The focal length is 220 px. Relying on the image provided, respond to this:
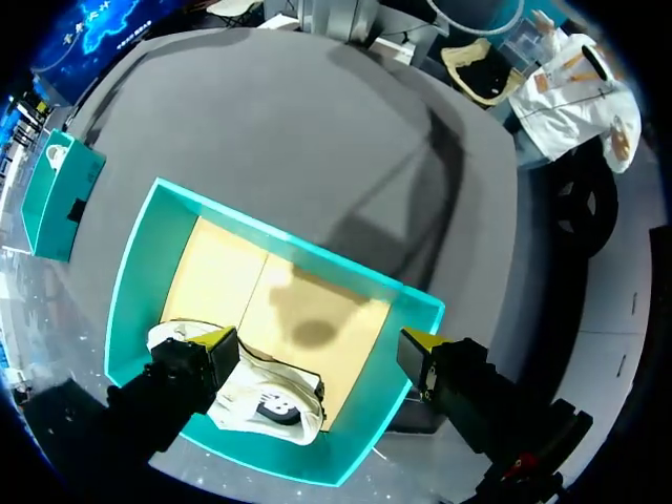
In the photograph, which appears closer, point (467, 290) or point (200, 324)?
point (200, 324)

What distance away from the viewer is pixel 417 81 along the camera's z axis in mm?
437

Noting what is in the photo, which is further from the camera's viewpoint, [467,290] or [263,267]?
[467,290]

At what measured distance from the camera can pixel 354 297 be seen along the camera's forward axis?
34.7 cm

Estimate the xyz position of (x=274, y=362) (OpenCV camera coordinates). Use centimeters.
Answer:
(-8.6, 17.5, 31.2)

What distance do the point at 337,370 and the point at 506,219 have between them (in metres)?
0.513

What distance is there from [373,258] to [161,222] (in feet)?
1.084

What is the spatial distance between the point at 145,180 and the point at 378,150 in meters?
0.487

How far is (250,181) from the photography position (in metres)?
0.355

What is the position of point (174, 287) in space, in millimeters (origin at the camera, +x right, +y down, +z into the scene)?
(-267, 62, 314)

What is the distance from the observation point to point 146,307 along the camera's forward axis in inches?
9.90

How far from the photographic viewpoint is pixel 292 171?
36.6 cm

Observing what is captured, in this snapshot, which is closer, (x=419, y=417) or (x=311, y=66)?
(x=419, y=417)

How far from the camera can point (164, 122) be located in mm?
349

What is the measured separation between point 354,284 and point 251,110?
39.5 centimetres

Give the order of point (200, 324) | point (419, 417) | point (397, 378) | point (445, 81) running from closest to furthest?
point (397, 378) → point (200, 324) → point (419, 417) → point (445, 81)

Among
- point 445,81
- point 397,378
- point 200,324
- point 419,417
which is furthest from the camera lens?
point 445,81

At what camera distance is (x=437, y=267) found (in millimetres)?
376

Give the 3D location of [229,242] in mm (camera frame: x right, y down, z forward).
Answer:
(-161, -15, 335)

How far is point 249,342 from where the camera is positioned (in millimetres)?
319

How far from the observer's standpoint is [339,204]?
0.368m

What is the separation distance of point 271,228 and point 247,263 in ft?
0.491

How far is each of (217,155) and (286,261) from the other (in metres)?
0.243
